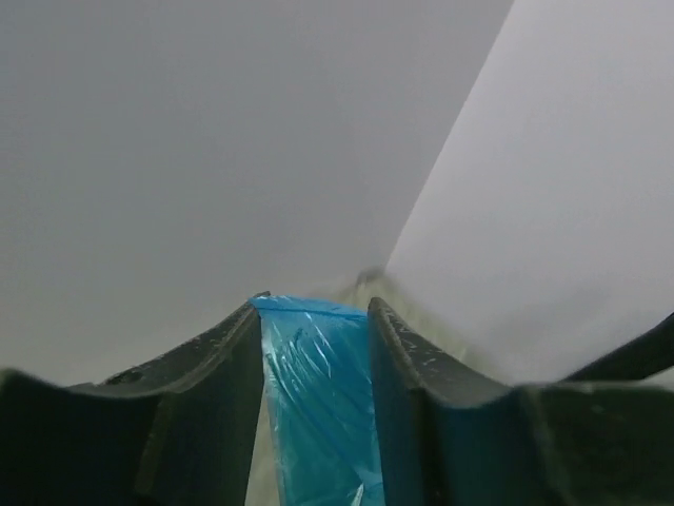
Compute the norm of the vector from point (575, 154) to point (77, 89). Measure in metres. Tell me briefly.
=> I'd say 0.616 m.
Give me the depth of point (513, 309). Measure in metres. Tell me briefly.
=> Somewhere near 0.714 m.
how far behind point (36, 38), depth-wise, is point (575, 154)? Measure in metres. Tell me briefly.
=> Point (575, 154) sits 0.359 m further back.
If I'm looking through this camera, how far away is point (77, 89)? Measure in metres. Tell me briefly.
=> Its depth is about 0.268 m.
Give the depth of point (122, 335) relative to the camera. Measure in metres. Tell me briefly.
=> That's 0.440 m.
Is point (416, 101) further back in the scene than point (389, 61)? Write 1 for yes and 0 for no.
=> 1
Distance of point (416, 101) relative to point (36, 38)? Measure in metres. Tell me briefly.
=> Approximately 0.457 m.
